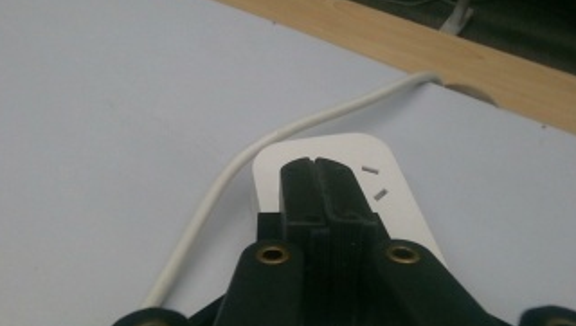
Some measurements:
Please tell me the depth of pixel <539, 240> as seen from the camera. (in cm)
Around 20.9 cm.
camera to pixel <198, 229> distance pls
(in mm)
Around 190 mm.
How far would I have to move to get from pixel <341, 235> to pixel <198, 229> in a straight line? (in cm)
Around 12.8 cm.
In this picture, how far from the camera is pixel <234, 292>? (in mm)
Around 60 mm.
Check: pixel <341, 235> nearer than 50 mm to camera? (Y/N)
N.
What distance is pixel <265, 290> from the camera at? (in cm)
Around 6.1 cm.
